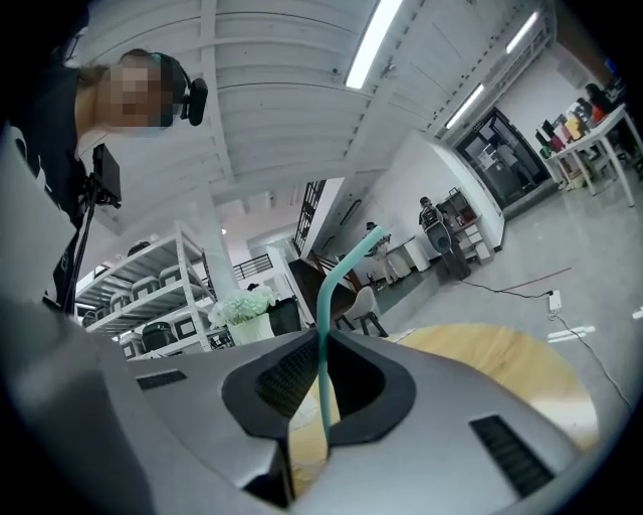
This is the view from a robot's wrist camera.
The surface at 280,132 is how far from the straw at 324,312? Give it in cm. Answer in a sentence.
Going straight from the straw at 324,312 to the surface at 280,132 covers 237.9 centimetres.
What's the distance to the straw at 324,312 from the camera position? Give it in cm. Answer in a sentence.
The straw at 324,312 sits 10.5 centimetres from the camera.
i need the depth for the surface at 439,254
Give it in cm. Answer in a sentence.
Along the camera's viewing axis, the surface at 439,254 is 280.7 centimetres out.
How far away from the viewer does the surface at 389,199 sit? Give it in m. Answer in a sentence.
The surface at 389,199 lies at roughly 3.539 metres from the camera.
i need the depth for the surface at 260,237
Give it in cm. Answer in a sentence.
The surface at 260,237 sits 472.6 centimetres from the camera.
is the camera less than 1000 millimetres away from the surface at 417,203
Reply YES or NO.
NO
